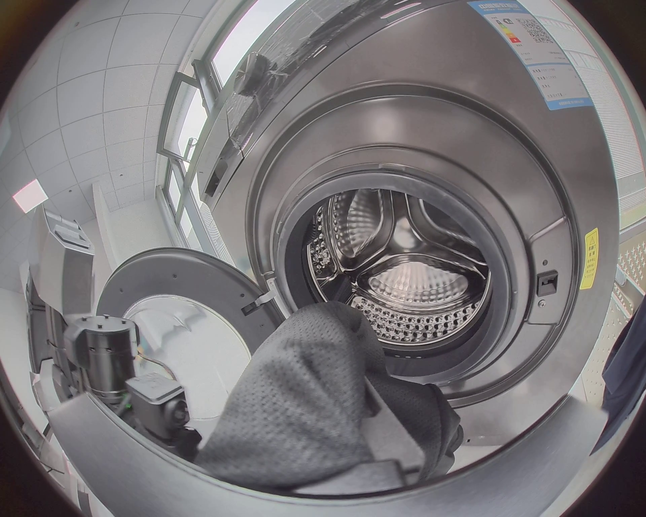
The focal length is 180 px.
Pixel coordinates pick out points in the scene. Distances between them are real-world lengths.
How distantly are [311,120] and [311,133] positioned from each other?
1.3cm

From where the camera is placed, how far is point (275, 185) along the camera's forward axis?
8.69 inches

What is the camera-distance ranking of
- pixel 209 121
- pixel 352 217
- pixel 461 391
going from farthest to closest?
1. pixel 209 121
2. pixel 352 217
3. pixel 461 391

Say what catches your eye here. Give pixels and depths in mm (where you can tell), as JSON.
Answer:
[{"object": "cloth", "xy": [303, 397]}, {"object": "drum", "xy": [404, 269], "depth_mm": 470}]

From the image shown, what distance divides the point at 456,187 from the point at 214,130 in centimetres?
36.9

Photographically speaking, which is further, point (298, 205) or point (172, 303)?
point (172, 303)

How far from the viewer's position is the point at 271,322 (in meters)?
0.31

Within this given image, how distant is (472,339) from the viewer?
176 mm

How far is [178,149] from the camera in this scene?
1.90 m

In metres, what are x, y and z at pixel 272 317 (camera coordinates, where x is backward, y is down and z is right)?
(-0.316, 0.114, -0.098)

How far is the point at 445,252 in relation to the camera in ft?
1.25

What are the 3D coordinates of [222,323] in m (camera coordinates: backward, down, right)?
(-0.281, 0.120, -0.185)

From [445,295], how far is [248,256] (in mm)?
497

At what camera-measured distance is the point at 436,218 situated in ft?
1.20

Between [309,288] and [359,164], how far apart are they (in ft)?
0.83

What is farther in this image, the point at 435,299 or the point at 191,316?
the point at 435,299

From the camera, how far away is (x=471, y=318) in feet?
0.67

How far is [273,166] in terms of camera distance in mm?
205
